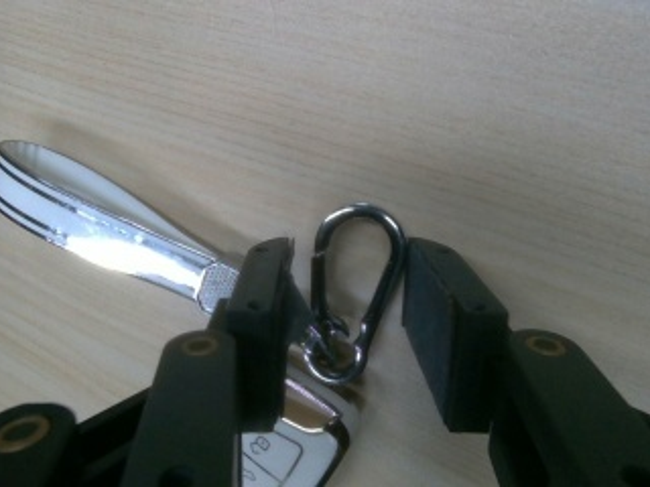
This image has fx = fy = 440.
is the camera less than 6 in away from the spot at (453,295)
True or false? True
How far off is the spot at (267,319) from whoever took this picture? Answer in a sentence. The distance between the camera and the spot at (267,319) comes out to 2.8 in.
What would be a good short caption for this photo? Gripper reaching for a key's metal clip
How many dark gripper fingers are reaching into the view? Two fingers
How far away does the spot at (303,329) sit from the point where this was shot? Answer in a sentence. As far as I can tell, the spot at (303,329) is 4.0 in from the camera.
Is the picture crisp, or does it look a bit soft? It looks a bit soft and grainy, without crisp fine detail.
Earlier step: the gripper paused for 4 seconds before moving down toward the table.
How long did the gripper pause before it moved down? It paused for 4 seconds.
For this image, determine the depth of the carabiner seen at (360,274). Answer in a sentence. In camera coordinates, the carabiner seen at (360,274) has a depth of 4.6 in.
